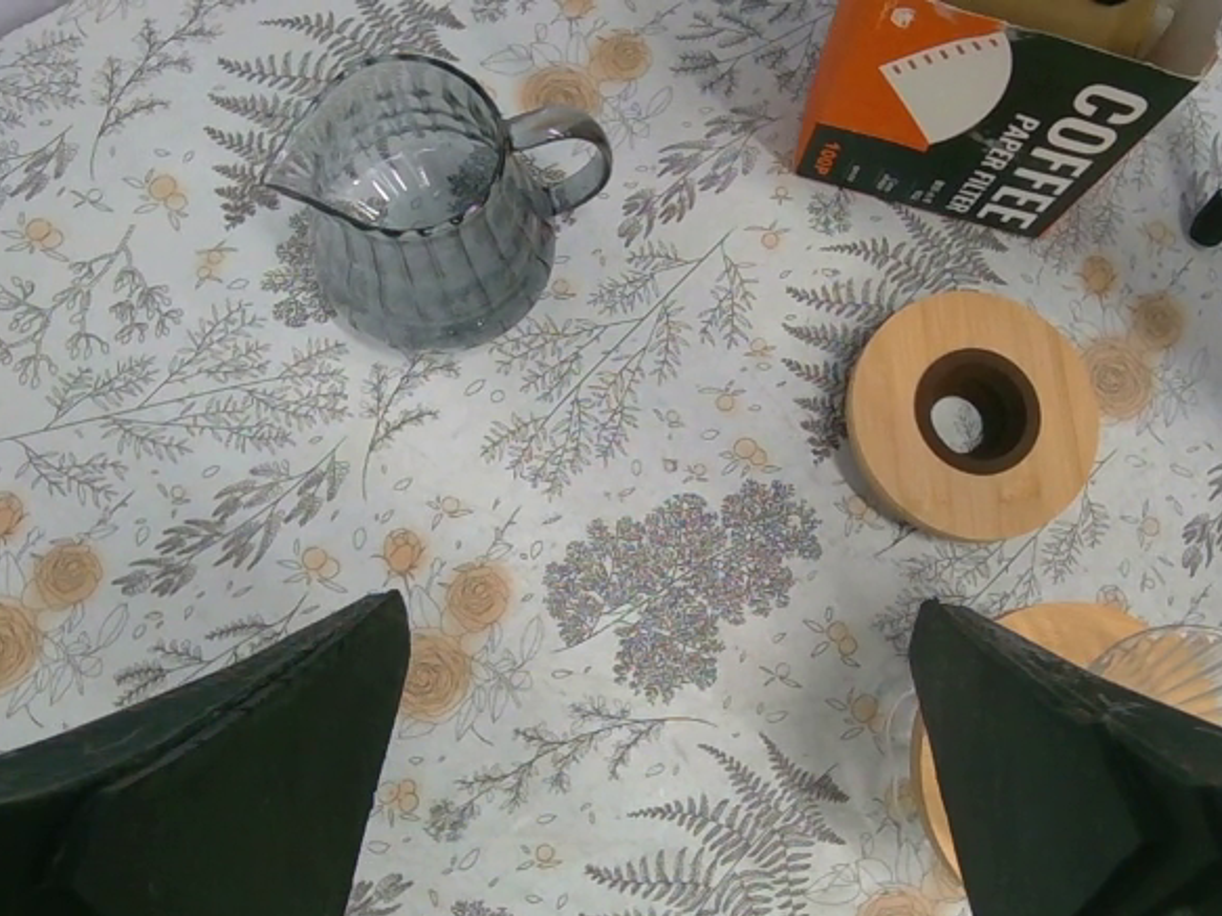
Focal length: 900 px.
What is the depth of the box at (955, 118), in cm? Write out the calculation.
Physical size ≈ 14.8 cm
Edges: (805, 118), (1162, 118)
Size in the image = 1162 - 805 = 357 px
Depth = focal length × physical size / size in the image = 900 × 14.8 / 357 = 37.3 cm
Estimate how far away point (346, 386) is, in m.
0.42
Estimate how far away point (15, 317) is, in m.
0.41
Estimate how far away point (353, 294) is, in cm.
38.8
